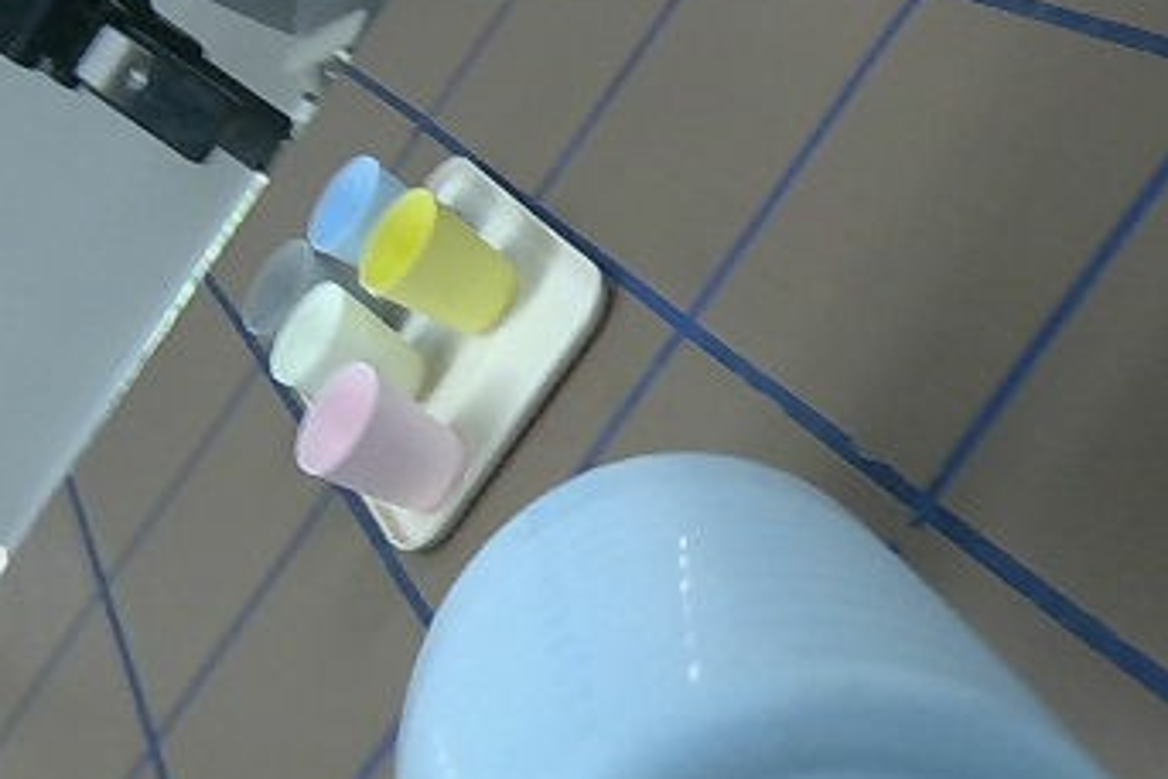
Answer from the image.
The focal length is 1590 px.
Query: Width of the cup located at [370, 439] please. I need it in m. Digits only.
Result: 0.068
Query: Check the length of the cup located at [370, 439]. I need it in m. Digits only.
Result: 0.104
Query: Guess how far the cup located at [370, 439] is from the lens. I need it in m. Digits only.
Result: 0.968
